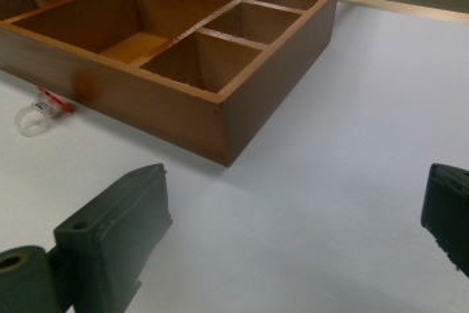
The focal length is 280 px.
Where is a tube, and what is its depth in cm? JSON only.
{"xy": [38, 112], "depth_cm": 21.5}
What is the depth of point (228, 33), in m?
0.232
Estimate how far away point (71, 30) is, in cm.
24.3
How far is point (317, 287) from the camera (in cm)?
13.1
